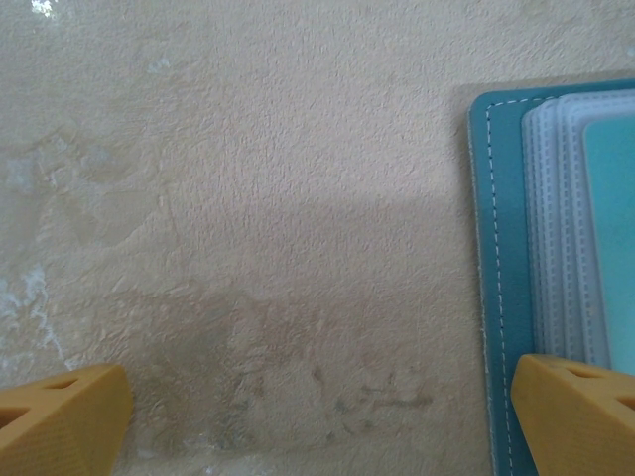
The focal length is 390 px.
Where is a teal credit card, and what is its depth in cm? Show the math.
Position in the image: (609, 139)
Edges: (609, 119), (609, 343)
Apparent span = 343 - 119 = 224 px
Actual span ≈ 5.0 cm
Distance from the camera = focal length * actual span / apparent span = 390 * 5.0 / 224 = 8.7 cm
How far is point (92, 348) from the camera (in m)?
0.097
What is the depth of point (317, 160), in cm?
9.8
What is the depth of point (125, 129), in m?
0.097
